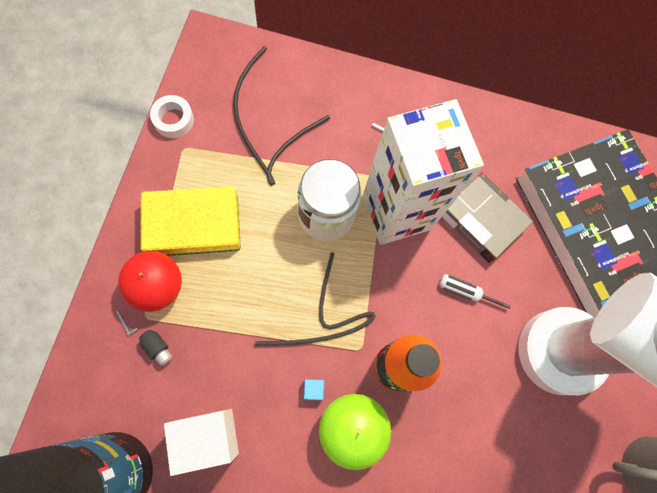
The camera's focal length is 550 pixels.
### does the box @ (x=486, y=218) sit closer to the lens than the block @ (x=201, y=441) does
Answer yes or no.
no

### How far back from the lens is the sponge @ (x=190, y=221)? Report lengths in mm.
639mm

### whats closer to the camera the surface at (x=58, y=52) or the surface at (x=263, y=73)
the surface at (x=263, y=73)

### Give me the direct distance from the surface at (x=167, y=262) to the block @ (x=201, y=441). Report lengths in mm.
196mm

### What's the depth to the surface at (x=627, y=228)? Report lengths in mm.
670mm

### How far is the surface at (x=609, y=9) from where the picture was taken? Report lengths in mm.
872mm

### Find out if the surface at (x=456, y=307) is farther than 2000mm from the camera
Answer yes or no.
no

